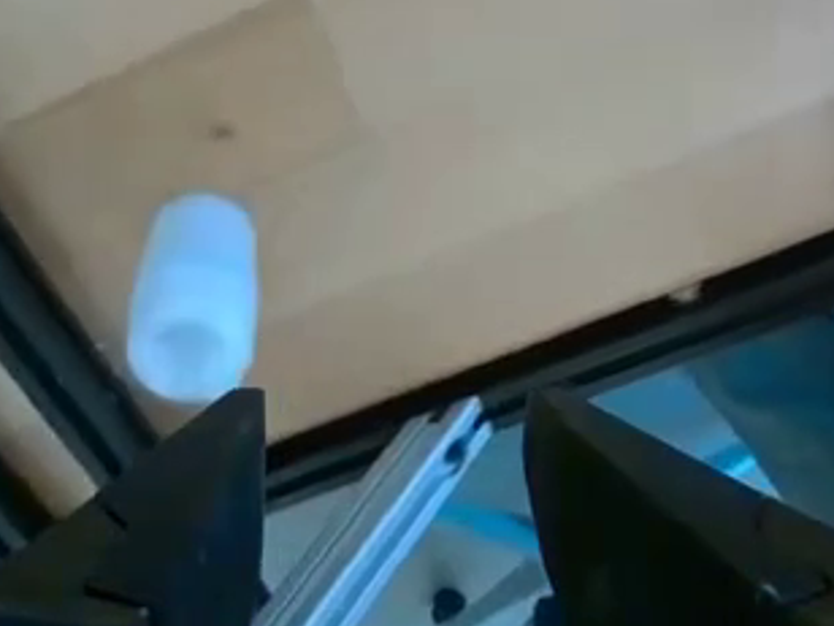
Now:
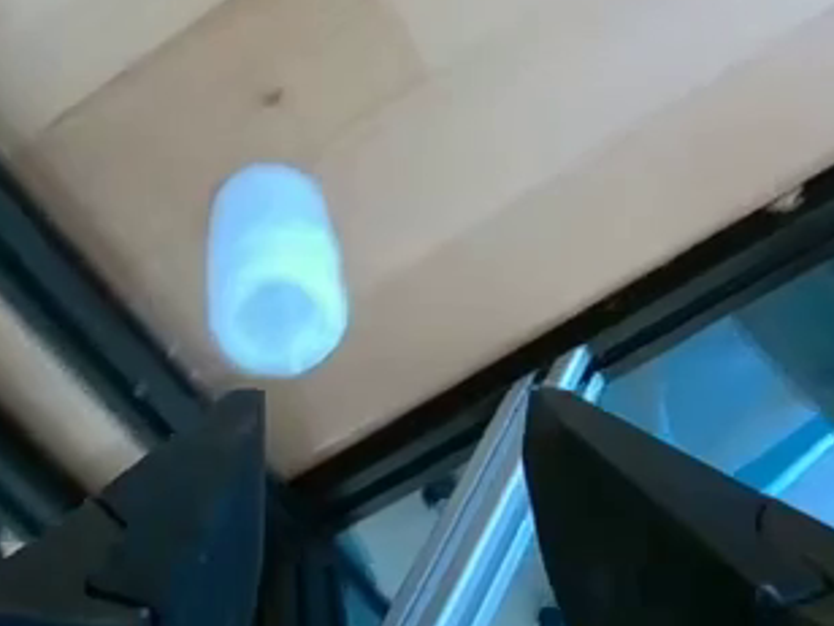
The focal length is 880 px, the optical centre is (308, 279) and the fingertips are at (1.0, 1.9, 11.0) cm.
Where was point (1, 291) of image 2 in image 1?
out of view
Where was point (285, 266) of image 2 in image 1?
[196, 308]
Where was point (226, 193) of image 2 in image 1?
[165, 215]
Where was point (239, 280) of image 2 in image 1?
[158, 310]
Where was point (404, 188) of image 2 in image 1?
[332, 233]
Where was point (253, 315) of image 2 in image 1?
[164, 346]
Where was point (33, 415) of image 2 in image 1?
out of view
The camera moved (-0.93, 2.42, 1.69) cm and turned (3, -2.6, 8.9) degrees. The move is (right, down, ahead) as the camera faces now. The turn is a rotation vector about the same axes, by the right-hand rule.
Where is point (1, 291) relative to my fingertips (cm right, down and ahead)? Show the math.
In image 1: out of view, so can't triangulate
Depth by eye ≈ 24.2 cm
Right of the camera = (x - centre x) × depth / focal length = (1 - 308) × 24.2 / 880 = -8.4 cm
Down from the camera = (y - centre y) × depth / focal length = (291 - 279) × 24.2 / 880 = 0.3 cm
Offset = (right, down, depth) - fingertips = (-8.4, 0.3, 24.2) - (1.0, 1.9, 11.0) = (-9.4, -1.6, 13.2) cm
Would the fingertips close on that exact spot? no
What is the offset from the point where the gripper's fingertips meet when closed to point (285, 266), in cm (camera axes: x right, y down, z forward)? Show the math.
In image 1: (196, 308)
Lens distortion: small
With the camera's turn undone = (196, 308) rotated by (-3, 2.6, -8.9) degrees = (245, 368)
Shift in y = 368 - 266 = 102 px
Pixels from centre = 368 - 279 = 89 px
Depth = (focal length × move down - pixels from centre × move ahead) / shift = (880 × 2.42 - 89 × 1.69) / 102 = (2129.6 - 150.41) / 102 = 1979.19 / 102 = 19.4 cm
Right of the camera = (x - centre x) × depth / focal length = (285 - 308) × 19.4 / 880 = -0.5 cm
Down from the camera = (y - centre y) × depth / focal length = (266 - 279) × 19.4 / 880 = -0.3 cm
Offset = (right, down, depth) - fingertips = (-0.5, -0.3, 19.4) - (1.0, 1.9, 11.0) = (-1.5, -2.2, 8.4) cm
Would the fingertips close on that exact spot? no
